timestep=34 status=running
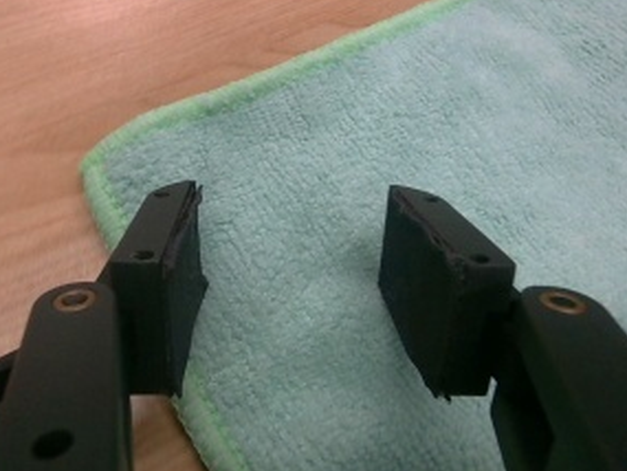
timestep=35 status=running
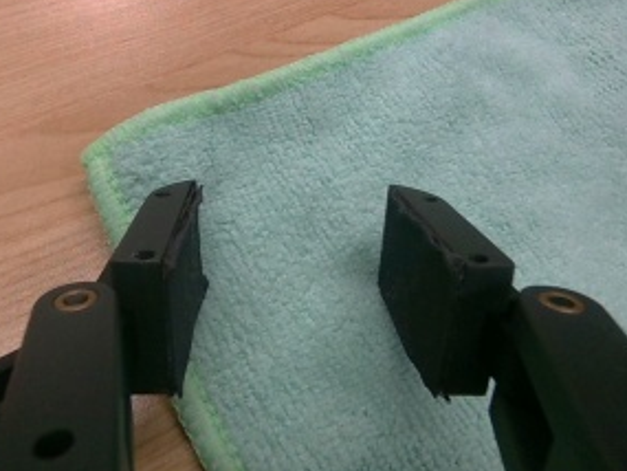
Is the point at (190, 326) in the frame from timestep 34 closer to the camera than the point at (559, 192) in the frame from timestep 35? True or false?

True.

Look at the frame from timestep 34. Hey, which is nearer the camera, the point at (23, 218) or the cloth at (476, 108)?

point at (23, 218)

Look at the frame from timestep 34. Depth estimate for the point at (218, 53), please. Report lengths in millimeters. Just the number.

135

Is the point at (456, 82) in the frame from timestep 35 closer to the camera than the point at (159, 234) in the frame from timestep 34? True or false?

False.

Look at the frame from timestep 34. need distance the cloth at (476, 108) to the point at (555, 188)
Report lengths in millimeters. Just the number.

29

